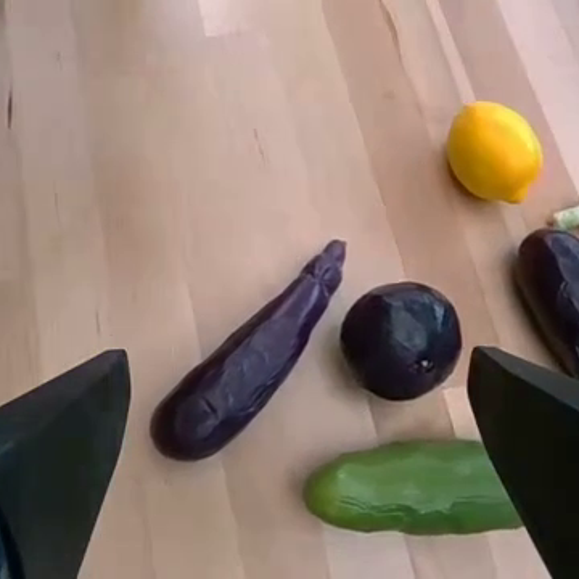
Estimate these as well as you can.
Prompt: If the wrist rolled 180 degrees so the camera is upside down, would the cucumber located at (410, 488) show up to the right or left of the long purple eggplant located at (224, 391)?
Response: left

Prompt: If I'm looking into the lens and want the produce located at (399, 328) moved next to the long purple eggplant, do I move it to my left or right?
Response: right

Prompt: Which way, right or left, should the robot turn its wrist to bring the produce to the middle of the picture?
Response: right

